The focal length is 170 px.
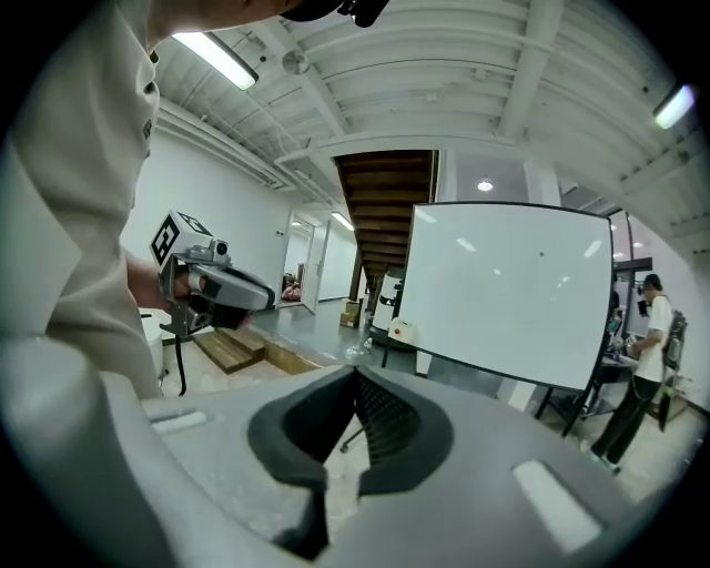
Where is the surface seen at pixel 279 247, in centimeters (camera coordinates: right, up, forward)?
(-147.0, 68.7, 302.0)

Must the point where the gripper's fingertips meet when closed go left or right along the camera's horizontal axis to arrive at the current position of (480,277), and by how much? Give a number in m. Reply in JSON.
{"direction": "right", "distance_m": 0.650}

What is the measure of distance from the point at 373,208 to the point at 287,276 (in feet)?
11.028

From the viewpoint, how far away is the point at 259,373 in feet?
5.089

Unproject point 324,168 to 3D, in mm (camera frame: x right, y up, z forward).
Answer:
(-439, 1635, 2076)

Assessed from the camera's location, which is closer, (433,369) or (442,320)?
(442,320)

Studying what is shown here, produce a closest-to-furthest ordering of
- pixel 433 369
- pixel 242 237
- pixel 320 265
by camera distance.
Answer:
pixel 433 369 < pixel 242 237 < pixel 320 265

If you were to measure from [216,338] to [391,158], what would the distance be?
3225 mm

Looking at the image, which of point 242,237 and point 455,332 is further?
point 242,237

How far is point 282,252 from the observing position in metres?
3.119

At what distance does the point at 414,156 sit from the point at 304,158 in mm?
1500

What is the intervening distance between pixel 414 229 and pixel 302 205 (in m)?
3.101

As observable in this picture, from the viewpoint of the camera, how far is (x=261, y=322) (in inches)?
91.22

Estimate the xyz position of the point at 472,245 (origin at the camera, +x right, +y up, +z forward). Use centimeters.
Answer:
(62.1, 20.3, 78.0)

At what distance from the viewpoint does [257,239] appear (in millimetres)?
2563

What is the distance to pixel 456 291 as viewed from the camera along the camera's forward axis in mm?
819

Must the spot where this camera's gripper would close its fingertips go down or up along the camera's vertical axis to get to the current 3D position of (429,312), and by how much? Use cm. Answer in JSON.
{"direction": "down", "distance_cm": 11.0}

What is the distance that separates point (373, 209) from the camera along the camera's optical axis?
2556 mm

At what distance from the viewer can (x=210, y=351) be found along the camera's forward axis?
1489 millimetres

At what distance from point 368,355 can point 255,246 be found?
8.039 feet

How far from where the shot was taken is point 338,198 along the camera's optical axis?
319.7 cm

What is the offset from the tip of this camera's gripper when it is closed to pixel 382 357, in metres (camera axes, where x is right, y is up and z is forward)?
(0.324, -0.830, 1.780)

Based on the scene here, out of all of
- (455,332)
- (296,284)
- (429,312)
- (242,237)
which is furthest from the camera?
(296,284)

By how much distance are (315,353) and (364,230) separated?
226.3cm

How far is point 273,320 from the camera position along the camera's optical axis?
8.349 ft

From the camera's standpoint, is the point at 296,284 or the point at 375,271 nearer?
the point at 375,271

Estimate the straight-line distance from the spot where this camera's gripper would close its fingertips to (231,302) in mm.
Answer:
150
